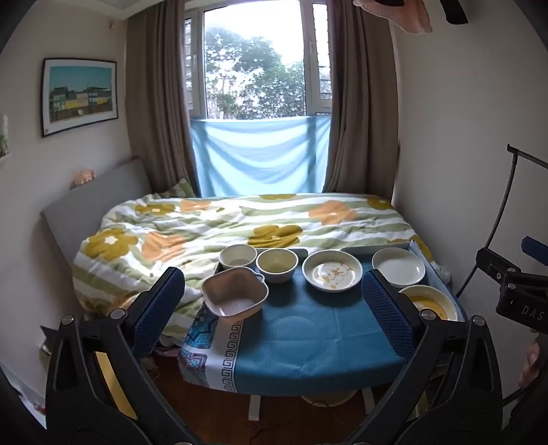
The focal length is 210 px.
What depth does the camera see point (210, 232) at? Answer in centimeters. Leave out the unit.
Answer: 115.9
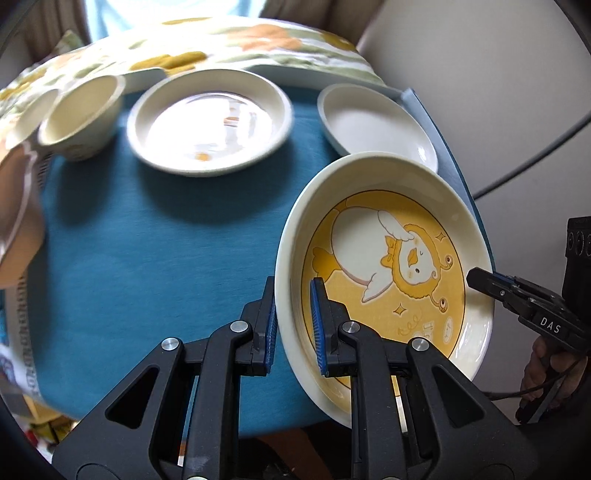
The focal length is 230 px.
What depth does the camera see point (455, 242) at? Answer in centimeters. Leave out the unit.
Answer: 16.9
